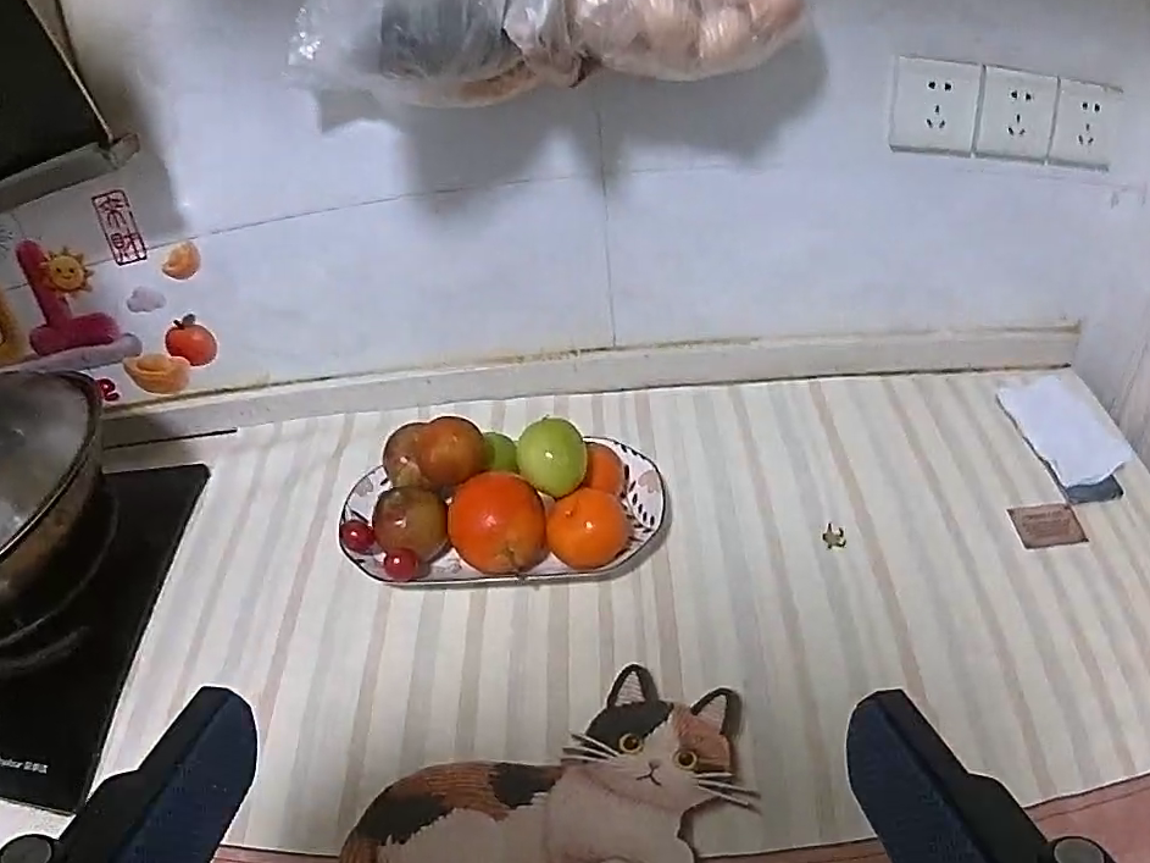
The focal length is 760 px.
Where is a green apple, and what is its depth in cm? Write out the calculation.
Location: (550, 444)
Endpoints: (525, 429), (580, 483)
Apparent size = √((580 - 525)² + (483 - 429)²) = 77 px
Physical size ≈ 5.9 cm
Depth = focal length × physical size / apparent size = 760 × 5.9 / 77 = 58.2 cm
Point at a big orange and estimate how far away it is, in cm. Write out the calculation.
Location: (495, 521)
Endpoints: (496, 471), (496, 574)
Apparent size = 574 - 471 = 103 px
Physical size ≈ 7.8 cm
Depth = focal length × physical size / apparent size = 760 × 7.8 / 103 = 57.6 cm
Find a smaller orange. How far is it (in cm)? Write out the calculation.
Location: (584, 527)
Endpoints: (548, 548), (623, 511)
Apparent size = √((623 - 548)² + (548 - 511)²) = 84 px
Physical size ≈ 6.4 cm
Depth = focal length × physical size / apparent size = 760 × 6.4 / 84 = 57.9 cm
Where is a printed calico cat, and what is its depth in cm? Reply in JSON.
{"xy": [468, 836], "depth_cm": 45.5}
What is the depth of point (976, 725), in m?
0.459
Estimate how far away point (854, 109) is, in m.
0.566
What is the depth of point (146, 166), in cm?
59.2
